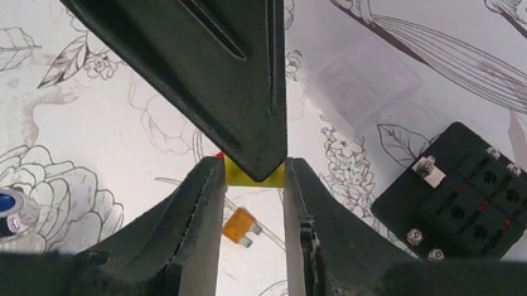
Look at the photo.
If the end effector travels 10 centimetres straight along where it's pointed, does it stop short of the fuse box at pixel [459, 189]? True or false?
false
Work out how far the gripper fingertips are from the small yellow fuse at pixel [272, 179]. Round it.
Around 1 centimetre, I'd say.
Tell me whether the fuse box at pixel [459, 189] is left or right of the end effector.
From what I can see, right.
